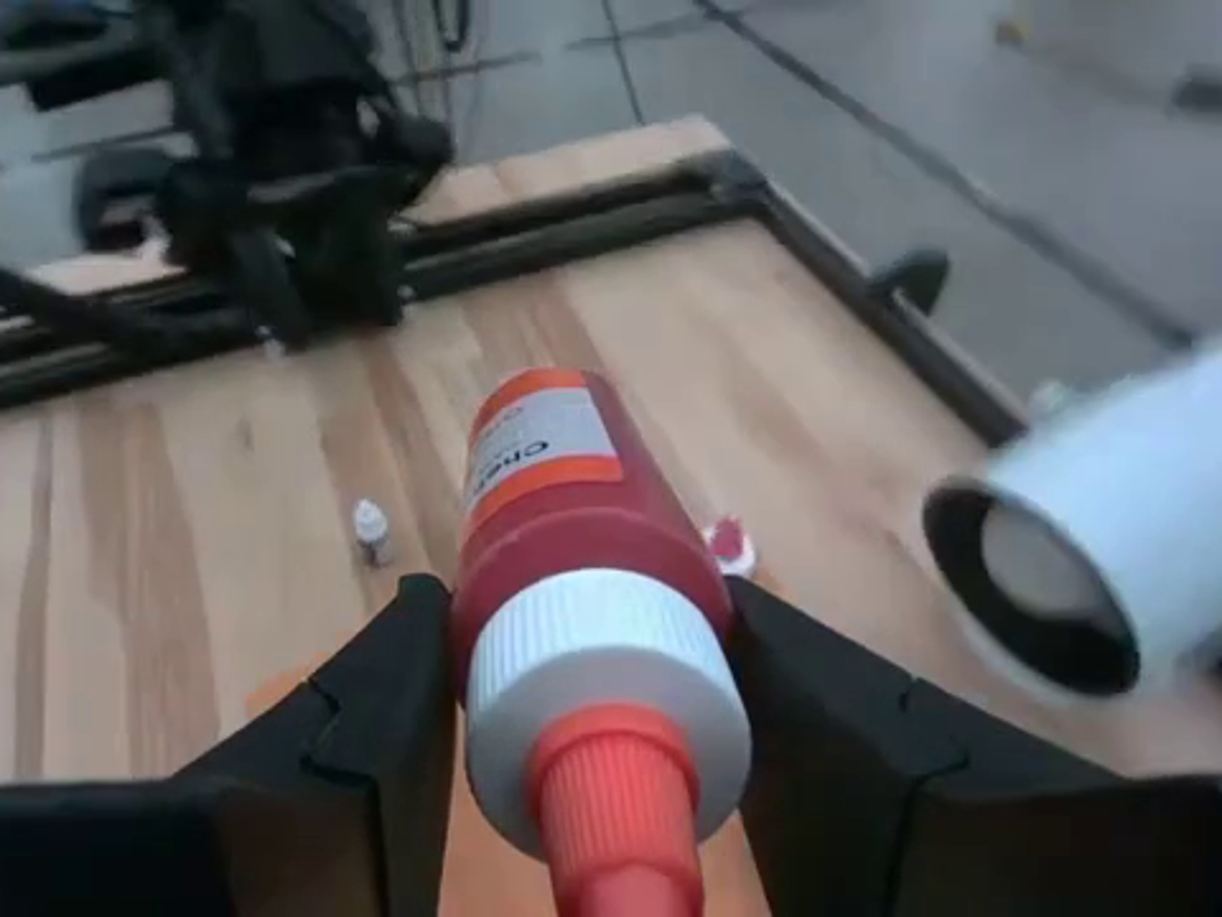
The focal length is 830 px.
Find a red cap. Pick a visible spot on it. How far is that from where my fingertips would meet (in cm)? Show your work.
Where the fingertips would meet: pixel (581, 605), depth ≈ 10.9 cm
Red cap: pixel (609, 762), depth ≈ 7.2 cm
Ahead = object depth - fingertip depth = 7.2 - 10.9 = -3.7 cm
Right of the fingertips ≈ -0.1 cm
Down from the fingertips ≈ 0.7 cm
Distance = √(ahead² + right² + down²) = √((-3.7)² + (-0.1)² + 0.7²) = 3.8 cm
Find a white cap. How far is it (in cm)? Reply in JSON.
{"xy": [596, 638], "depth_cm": 7.6}
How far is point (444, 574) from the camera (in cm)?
48.4
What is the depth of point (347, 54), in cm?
36.2
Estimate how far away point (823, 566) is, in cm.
47.4
